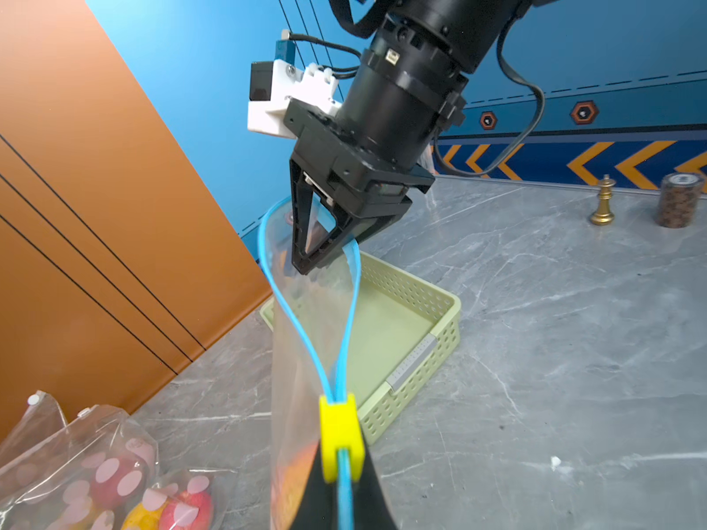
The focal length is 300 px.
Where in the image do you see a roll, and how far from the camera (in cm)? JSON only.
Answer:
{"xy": [678, 201], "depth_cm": 43.8}

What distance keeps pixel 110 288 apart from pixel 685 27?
3.336ft

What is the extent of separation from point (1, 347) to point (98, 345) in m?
0.124

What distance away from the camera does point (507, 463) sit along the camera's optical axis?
1.074 ft

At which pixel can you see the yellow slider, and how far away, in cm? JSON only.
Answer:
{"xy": [340, 434], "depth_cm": 8.2}

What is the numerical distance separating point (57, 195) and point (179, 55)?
303 millimetres

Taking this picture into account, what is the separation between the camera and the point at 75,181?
0.474 m

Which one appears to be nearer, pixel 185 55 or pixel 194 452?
pixel 194 452

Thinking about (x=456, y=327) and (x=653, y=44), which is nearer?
(x=456, y=327)

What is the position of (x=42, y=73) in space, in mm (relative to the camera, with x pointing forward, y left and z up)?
(421, 461, 267)

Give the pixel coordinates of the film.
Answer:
(294, 463)

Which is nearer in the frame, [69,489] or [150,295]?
[69,489]

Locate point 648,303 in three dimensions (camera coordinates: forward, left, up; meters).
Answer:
(0.396, -0.380, -0.046)

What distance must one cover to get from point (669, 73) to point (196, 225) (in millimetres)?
865

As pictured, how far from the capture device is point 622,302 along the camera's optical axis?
0.409 meters

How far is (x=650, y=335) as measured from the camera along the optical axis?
0.368m

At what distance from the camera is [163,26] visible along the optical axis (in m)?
0.492

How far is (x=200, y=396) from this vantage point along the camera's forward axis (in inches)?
21.91

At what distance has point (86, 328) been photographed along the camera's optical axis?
534 mm

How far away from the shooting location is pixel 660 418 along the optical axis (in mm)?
311
